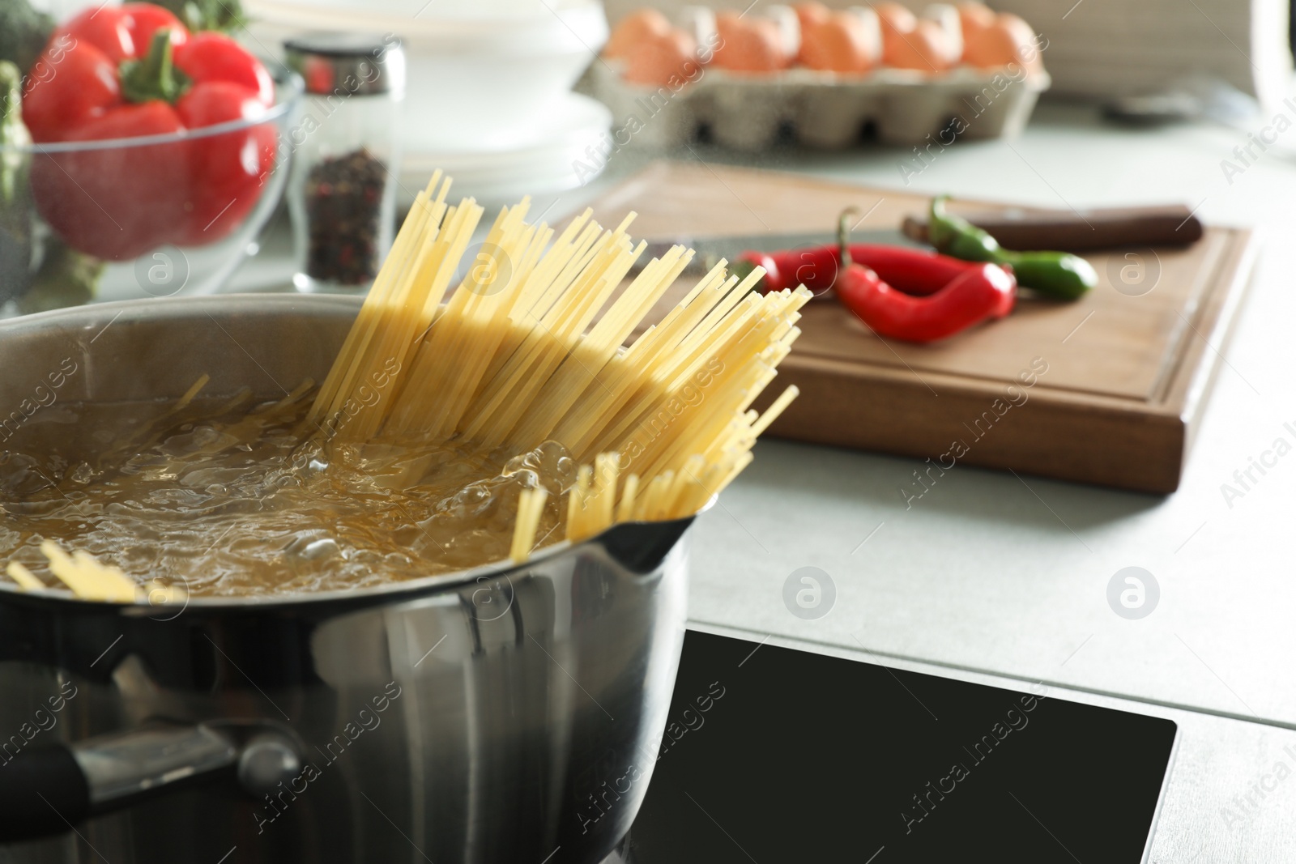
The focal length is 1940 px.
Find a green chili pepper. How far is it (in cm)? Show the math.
Location: (1023, 265)
Edge pixels: (928, 223), (1093, 287)
Span in the image = √((1093 - 928)² + (287 - 223)²) = 177 px
Actual span ≈ 7.2 cm
Depth = focal length × actual span / span in the image = 1940 × 7.2 / 177 = 78.9 cm
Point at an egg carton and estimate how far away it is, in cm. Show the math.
Location: (816, 108)
Edge pixels: (580, 88), (1034, 104)
Span in the image = √((1034 - 580)² + (104 - 88)²) = 454 px
Actual span ≈ 25.5 cm
Depth = focal length × actual span / span in the image = 1940 × 25.5 / 454 = 109.0 cm
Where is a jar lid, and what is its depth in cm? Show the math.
Location: (347, 62)
Edge pixels: (284, 56), (403, 69)
Span in the image = √((403 - 284)² + (69 - 56)²) = 120 px
Actual span ≈ 4.9 cm
Depth = focal length × actual span / span in the image = 1940 × 4.9 / 120 = 79.2 cm
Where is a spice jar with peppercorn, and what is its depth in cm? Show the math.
Location: (343, 157)
Edge pixels: (336, 289), (351, 35)
Span in the image = √((351 - 336)² + (289 - 35)²) = 254 px
Actual span ≈ 10.6 cm
Depth = focal length × actual span / span in the image = 1940 × 10.6 / 254 = 81.0 cm
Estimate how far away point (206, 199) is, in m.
0.731
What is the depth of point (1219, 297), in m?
0.789
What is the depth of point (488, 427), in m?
0.541
